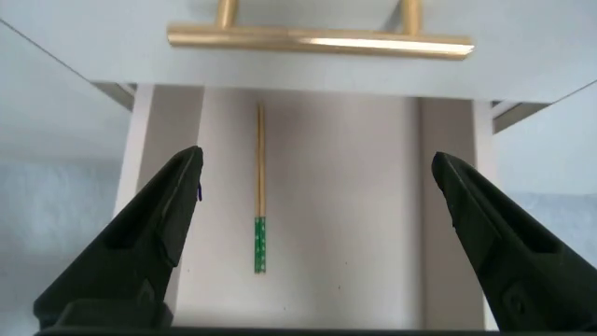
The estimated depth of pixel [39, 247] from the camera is 79.4 centimeters.
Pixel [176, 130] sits 31.2 centimeters from the camera.
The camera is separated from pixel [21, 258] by 79.1 centimeters.
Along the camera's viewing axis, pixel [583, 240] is 72.7 centimeters out.
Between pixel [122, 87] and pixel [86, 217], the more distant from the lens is pixel [86, 217].
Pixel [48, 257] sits 78.8 centimeters from the camera.
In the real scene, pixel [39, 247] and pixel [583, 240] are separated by 136.5 centimeters, point to point.
